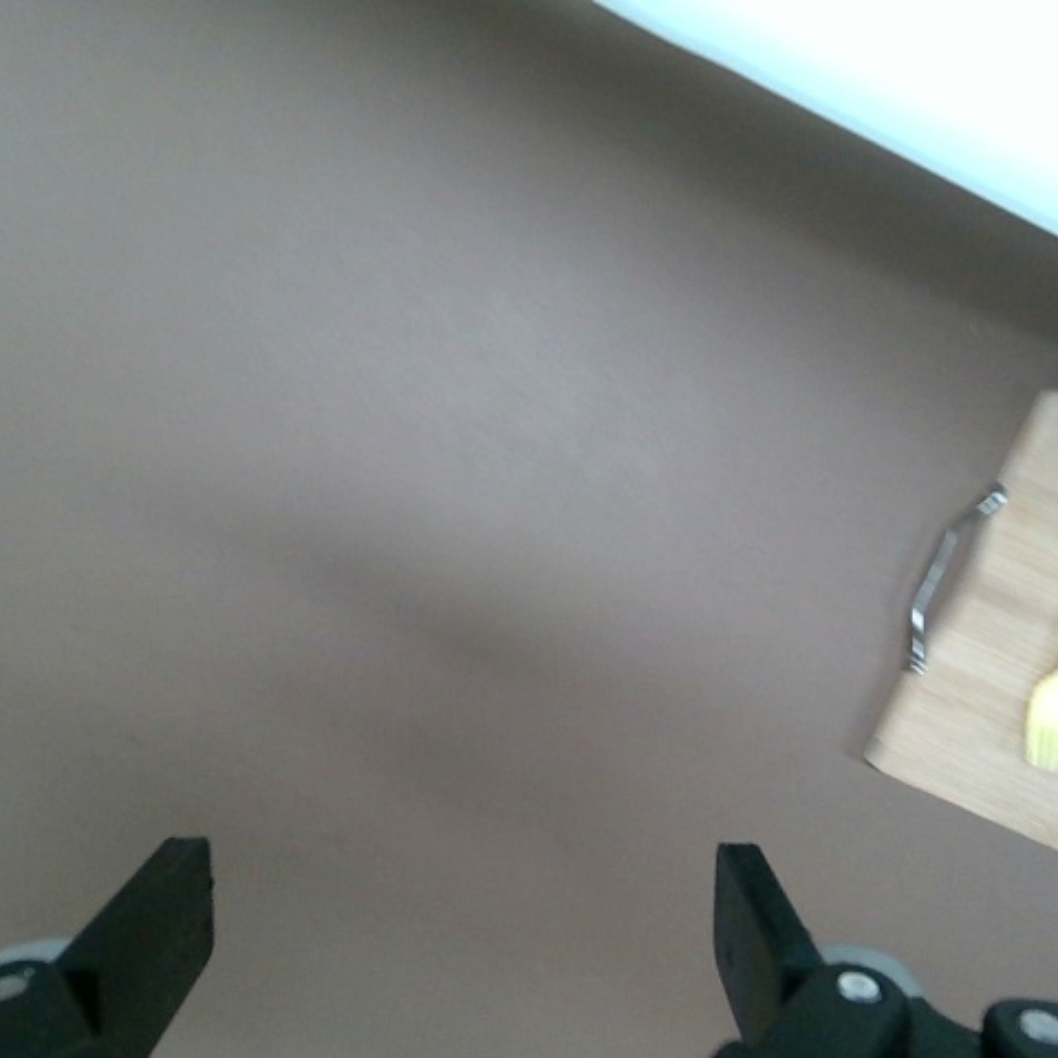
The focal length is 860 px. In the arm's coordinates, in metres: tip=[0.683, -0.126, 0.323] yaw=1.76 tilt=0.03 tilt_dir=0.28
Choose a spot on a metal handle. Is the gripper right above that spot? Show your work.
Metal handle: pixel (931, 578)
Where the gripper would land: (501, 579)
Error right in the picture ≈ 0.248 m
Error up in the picture ≈ -0.006 m
Picture right, in the arm's axes = (cos(yaw), sin(yaw)) = (cos(1.76), sin(1.76)) = (-0.188, 0.982)
Picture up, in the arm's axes = (-sin(yaw), cos(yaw)) = (-0.982, -0.188)
Move = error right × picture right + error up × picture up = 0.248 × (-0.188, 0.982) + (-0.006) × (-0.982, -0.188) = (-0.041, 0.245) m
Goal = tip + move = (0.683, -0.126) + (-0.041, 0.245) = (0.642, 0.119) m
Length of the move = √((-0.041)² + 0.245²) = 0.248 m
Lined up (within 0.02 m)? 0.248 ≥ 0.02, so no
